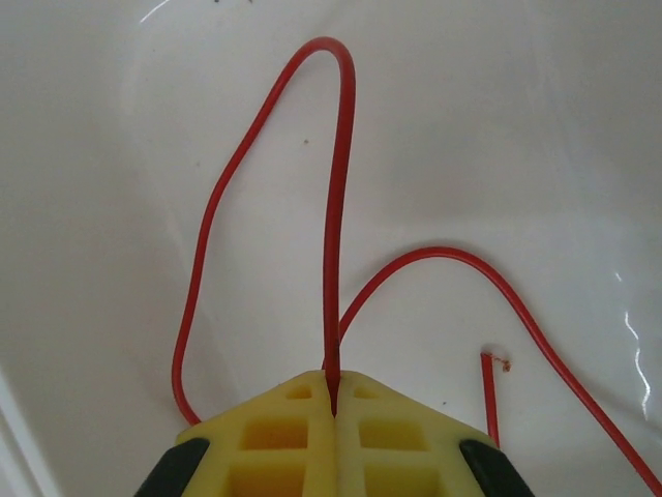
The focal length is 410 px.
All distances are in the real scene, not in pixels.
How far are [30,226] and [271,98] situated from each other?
0.251ft

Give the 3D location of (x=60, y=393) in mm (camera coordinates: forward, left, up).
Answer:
(102, 68, -37)

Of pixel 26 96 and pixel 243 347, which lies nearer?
pixel 26 96

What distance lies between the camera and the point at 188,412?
13.8 centimetres

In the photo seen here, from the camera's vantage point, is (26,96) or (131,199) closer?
(26,96)

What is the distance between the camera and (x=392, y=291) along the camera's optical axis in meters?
0.133

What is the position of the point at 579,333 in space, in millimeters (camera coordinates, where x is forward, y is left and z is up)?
(121, -75, -26)

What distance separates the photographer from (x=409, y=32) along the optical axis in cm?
11.5

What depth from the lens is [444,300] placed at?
12.9cm

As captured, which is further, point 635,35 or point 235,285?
point 235,285

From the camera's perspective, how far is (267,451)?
0.198ft

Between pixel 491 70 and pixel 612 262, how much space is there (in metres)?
0.063

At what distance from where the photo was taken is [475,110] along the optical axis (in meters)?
0.115

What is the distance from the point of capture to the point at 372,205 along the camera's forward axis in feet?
0.421

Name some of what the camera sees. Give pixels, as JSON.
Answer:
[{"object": "red cable", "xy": [333, 207]}]

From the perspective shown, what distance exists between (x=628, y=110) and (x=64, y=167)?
157 millimetres

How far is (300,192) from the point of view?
0.132 m

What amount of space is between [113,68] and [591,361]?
17.3cm
